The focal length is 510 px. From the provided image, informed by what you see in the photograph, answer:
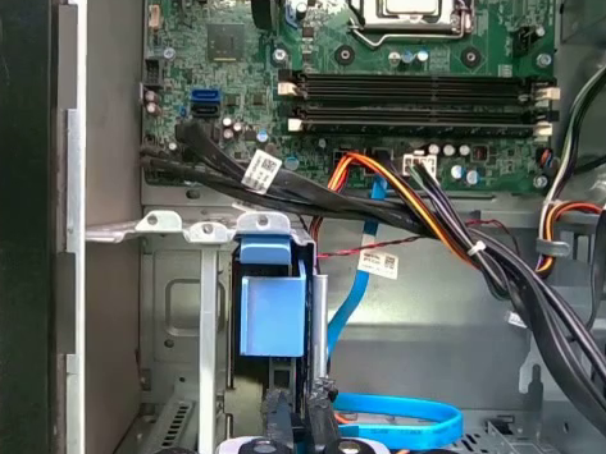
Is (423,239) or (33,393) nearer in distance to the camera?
(33,393)

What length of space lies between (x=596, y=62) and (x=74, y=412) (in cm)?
33.9

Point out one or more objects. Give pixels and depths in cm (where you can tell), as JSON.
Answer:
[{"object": "blue flat data cable", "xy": [408, 434]}, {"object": "disk", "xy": [272, 316], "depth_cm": 16.7}, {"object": "motherboard", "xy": [369, 28], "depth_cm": 29.9}]

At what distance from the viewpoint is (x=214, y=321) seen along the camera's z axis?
0.550ft

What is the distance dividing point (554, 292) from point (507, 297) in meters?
0.02

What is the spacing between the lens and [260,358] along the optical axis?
0.17 meters

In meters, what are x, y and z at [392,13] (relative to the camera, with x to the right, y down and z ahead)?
(0.052, -0.125, 0.298)

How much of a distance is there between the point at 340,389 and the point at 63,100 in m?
0.25

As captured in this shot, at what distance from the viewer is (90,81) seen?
8.49 inches

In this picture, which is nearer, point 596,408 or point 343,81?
point 596,408

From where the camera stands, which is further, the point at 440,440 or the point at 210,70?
the point at 210,70

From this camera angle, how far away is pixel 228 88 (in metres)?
0.30

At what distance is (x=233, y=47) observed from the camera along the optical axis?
0.974ft

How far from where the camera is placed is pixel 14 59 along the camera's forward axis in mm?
141

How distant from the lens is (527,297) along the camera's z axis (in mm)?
243

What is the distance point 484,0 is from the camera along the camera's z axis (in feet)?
1.00

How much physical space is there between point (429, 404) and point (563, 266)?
0.14 metres

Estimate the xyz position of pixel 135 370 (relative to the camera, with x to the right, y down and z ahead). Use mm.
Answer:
(-98, 84, 292)
